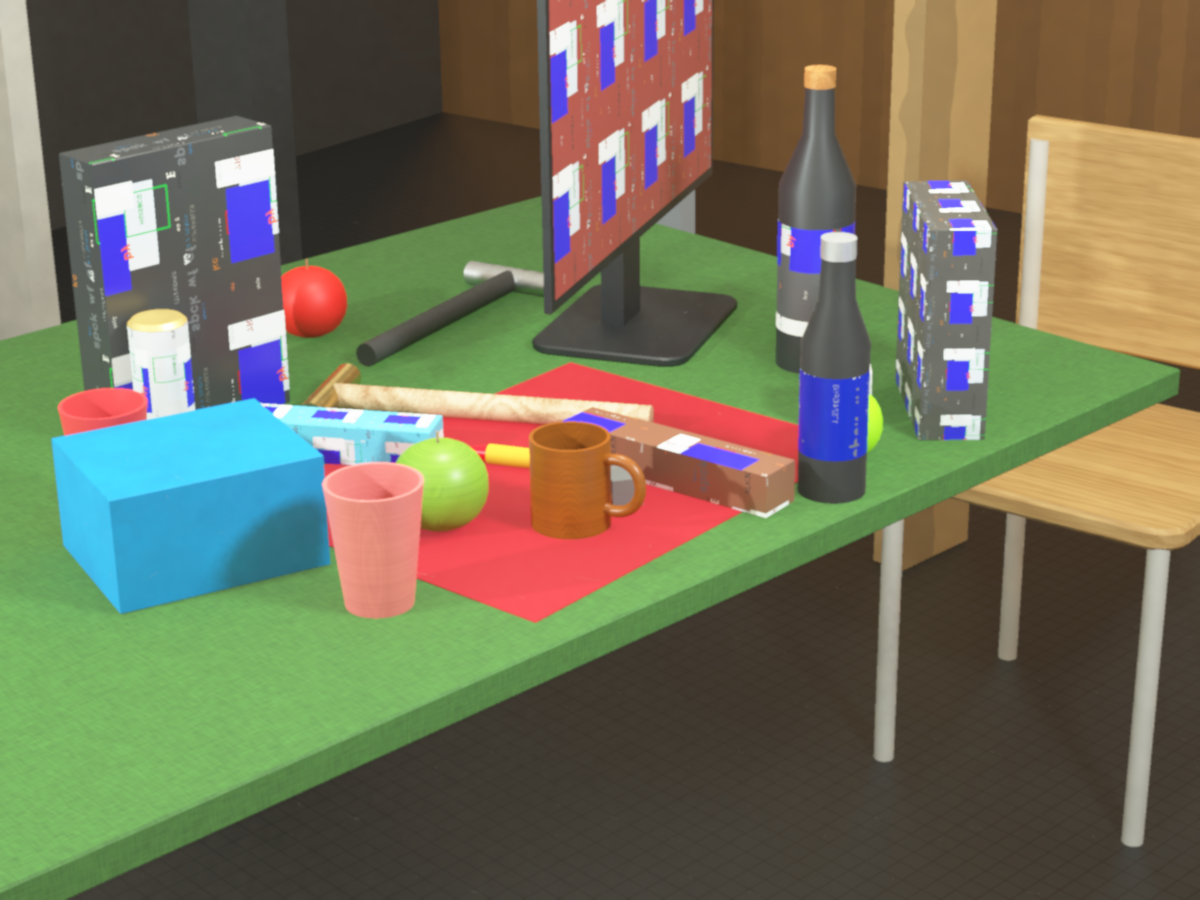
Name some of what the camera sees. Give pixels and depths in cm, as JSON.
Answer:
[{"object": "can", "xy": [161, 361], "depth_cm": 198.7}, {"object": "mug", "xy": [576, 480], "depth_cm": 184.4}]

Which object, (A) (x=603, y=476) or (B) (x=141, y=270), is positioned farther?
(B) (x=141, y=270)

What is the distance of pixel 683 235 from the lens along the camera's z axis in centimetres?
267.7

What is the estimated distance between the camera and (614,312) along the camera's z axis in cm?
233.8

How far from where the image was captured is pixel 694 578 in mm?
1794

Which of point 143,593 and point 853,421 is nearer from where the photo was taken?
point 143,593

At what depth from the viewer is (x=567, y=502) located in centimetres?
185.1

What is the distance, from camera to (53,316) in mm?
3668

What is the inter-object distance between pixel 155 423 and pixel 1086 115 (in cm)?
406.6

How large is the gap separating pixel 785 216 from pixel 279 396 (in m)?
0.524

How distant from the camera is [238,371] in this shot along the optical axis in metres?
2.118

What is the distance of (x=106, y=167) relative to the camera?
1.957 meters

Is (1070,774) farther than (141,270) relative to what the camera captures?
Yes

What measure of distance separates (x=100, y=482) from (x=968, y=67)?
2098 mm

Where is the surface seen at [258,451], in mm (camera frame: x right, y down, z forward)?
(-275, 1, 1795)

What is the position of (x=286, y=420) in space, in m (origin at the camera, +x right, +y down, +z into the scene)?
(-0.285, -0.027, 2.021)

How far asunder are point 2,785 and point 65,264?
405.3cm

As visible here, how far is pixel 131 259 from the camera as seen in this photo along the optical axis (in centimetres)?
200.0
